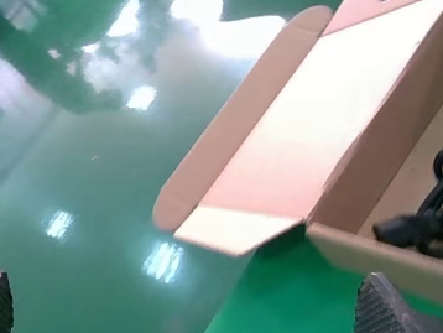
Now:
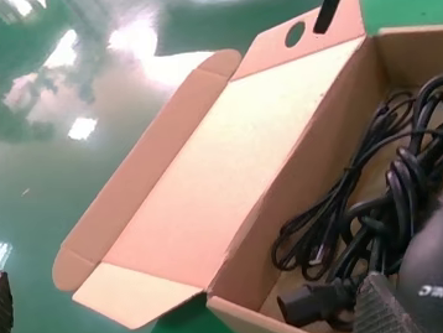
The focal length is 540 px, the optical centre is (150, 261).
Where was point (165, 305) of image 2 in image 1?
[263, 236]
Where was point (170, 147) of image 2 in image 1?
[260, 100]
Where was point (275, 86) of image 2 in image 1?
[366, 38]
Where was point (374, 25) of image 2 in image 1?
out of view
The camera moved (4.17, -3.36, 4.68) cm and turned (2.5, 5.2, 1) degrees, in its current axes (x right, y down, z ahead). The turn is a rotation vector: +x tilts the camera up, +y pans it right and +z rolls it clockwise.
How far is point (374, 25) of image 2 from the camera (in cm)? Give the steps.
Match in image 1: out of view, so can't triangulate
Estimated depth ≈ 46.5 cm
